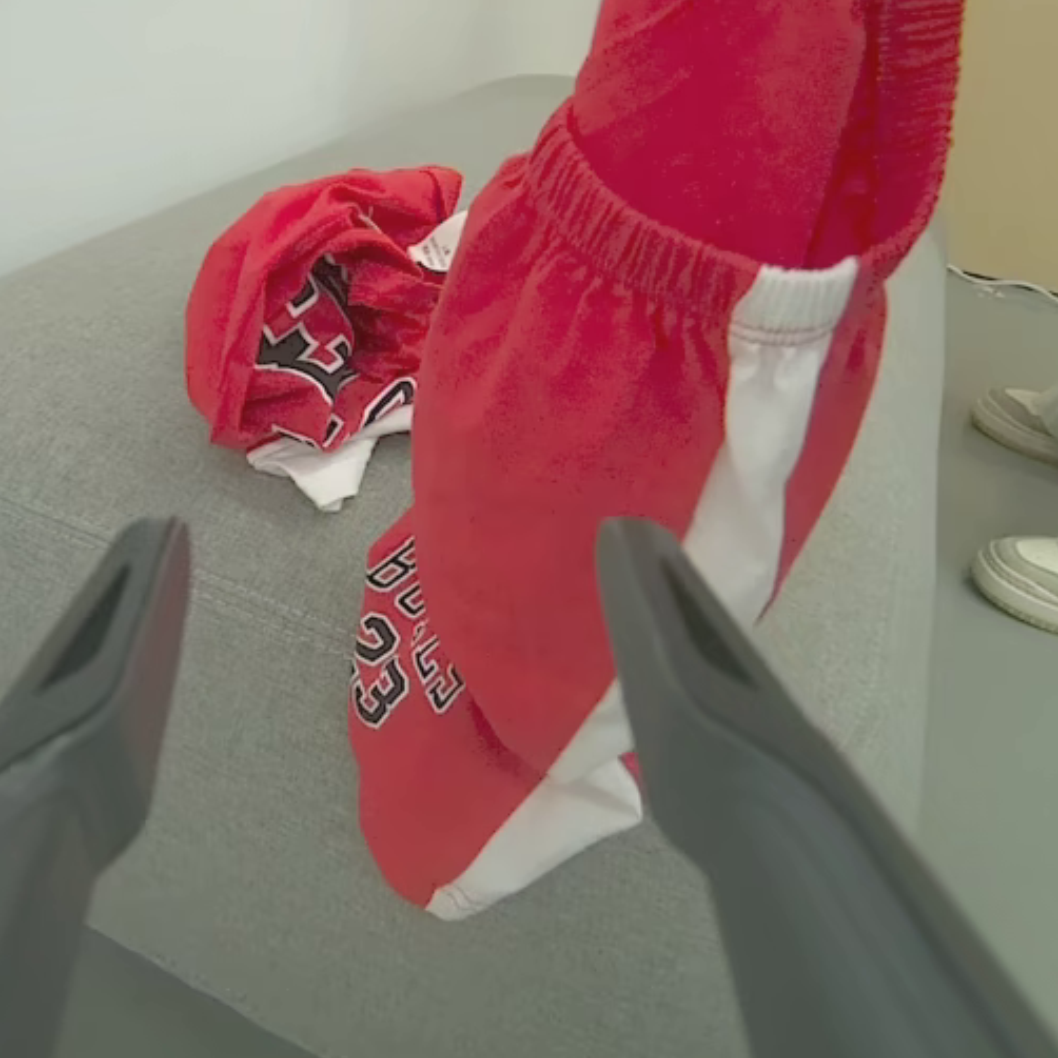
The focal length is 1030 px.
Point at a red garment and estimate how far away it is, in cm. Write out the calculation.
Position in the image: (317, 291)
Edges: (286, 437), (338, 175)
Size in the image = √((338 − 286)² + (437 − 175)²) = 267 px
True size ≈ 10.1 cm
Depth = focal length × true size ÷ size in the image = 1030 × 10.1 ÷ 267 = 39.0 cm
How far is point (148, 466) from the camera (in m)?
0.425
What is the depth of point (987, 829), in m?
0.693
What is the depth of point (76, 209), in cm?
75.1
